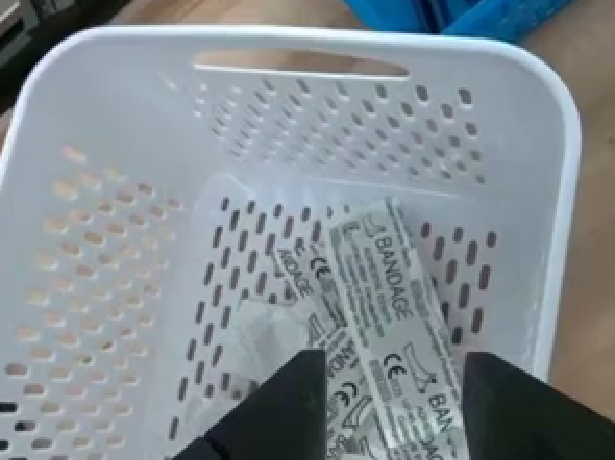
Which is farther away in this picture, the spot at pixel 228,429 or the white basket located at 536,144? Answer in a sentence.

Out of the spot at pixel 228,429 and the white basket located at 536,144, the one further from the camera is the white basket located at 536,144.

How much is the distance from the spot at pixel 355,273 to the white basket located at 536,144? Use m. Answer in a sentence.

Going straight from the spot at pixel 355,273 to the white basket located at 536,144 covers 0.074 meters.

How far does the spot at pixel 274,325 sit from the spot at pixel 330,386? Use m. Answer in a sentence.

The distance from the spot at pixel 330,386 to the spot at pixel 274,325 is 0.032 meters.

